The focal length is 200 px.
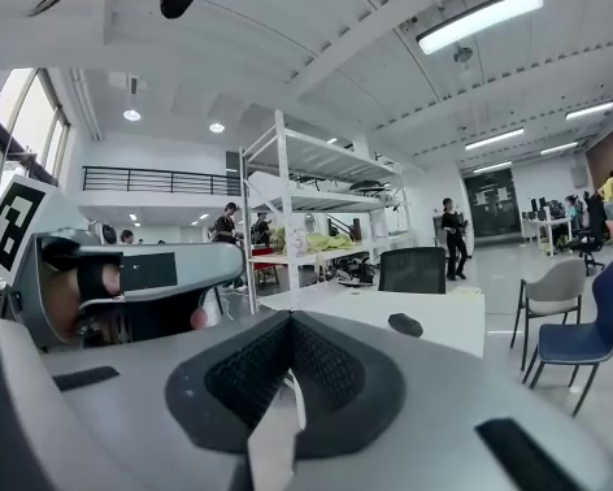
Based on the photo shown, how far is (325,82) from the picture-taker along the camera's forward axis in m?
1.88

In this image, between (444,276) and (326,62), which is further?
(326,62)

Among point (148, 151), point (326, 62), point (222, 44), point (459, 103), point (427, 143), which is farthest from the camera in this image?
point (148, 151)

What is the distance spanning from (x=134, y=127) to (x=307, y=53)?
21.954 ft

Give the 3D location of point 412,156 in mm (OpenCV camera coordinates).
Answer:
(2833, -2245, 4515)

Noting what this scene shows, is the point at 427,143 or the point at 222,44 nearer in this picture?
the point at 222,44

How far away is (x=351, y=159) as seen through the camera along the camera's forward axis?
1.77 m

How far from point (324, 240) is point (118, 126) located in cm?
763.9

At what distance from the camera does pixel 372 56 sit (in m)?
1.47

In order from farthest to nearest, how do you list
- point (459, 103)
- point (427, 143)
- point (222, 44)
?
point (427, 143) → point (459, 103) → point (222, 44)

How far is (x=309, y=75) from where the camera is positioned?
160.6cm

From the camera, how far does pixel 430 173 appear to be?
4969 mm

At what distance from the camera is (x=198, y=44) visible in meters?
1.06

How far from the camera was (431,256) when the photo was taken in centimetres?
128.8

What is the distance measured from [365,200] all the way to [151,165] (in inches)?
292.49

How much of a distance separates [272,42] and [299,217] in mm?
4599

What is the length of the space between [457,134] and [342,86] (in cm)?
317.2

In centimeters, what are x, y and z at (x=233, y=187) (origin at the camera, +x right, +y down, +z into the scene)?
(-297.2, -230.6, 732.5)

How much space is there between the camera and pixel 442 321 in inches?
27.81

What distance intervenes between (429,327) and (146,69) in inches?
114.78

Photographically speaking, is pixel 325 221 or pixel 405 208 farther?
pixel 325 221

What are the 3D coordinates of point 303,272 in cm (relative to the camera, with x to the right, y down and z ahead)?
(-9.2, 80.2, 590.2)

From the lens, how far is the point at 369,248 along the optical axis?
174.4 centimetres
